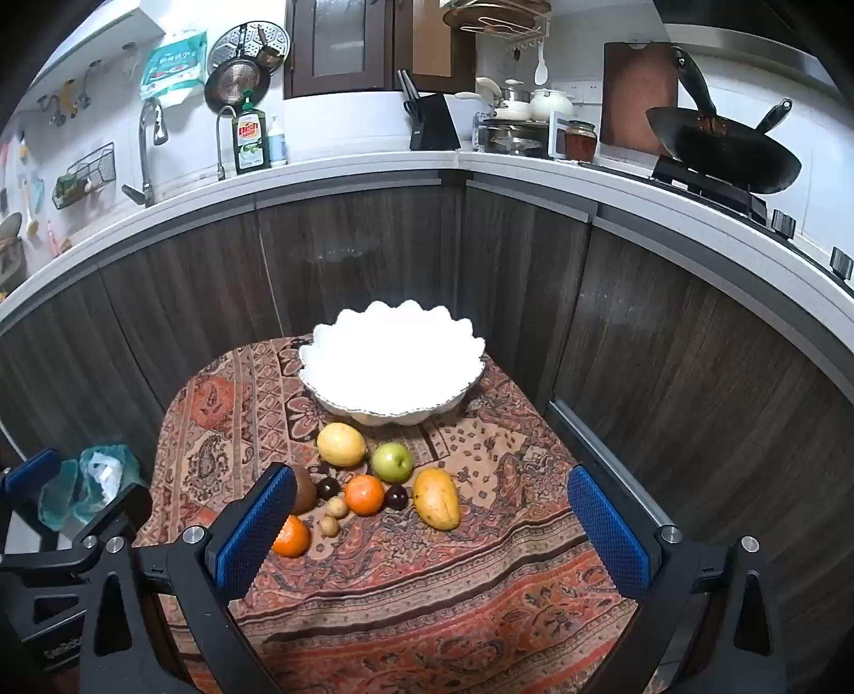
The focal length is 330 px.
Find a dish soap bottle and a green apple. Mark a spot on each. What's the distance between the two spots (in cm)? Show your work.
Dish soap bottle: pixel (250, 126), depth ≈ 69.3 cm
Green apple: pixel (393, 463), depth ≈ 37.0 cm
Difference across the image ≈ 100.3 cm
Depth difference = 69.3 - 37.0 = 32.3 cm
Distance = sqrt(difference across the image^2 + depth difference^2) = sqrt(100.3^2 + 32.3^2) = 105.4 cm
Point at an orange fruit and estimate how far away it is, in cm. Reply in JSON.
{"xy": [363, 495], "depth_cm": 33.8}
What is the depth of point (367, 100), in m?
0.86
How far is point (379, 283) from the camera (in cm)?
74.6
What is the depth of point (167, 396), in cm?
64.9
